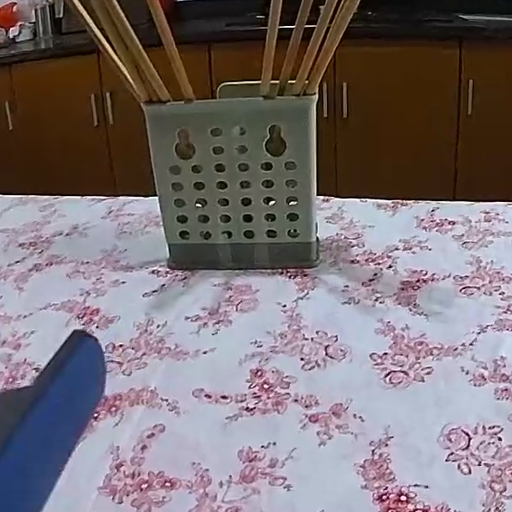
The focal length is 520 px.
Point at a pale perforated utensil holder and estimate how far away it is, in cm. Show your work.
Position in the image: (235, 162)
Opposite edges: (155, 177), (315, 174)
Size in pixels = √((315 − 155)² + (177 − 174)²) = 160 px
True size ≈ 12.3 cm
Distance from the camera = focal length × true size / size in pixels = 520 × 12.3 / 160 = 40.0 cm
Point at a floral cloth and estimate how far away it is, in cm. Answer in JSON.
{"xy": [318, 503], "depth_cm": 20.5}
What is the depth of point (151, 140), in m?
0.370
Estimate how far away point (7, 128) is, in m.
1.579
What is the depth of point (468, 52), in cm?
142.2
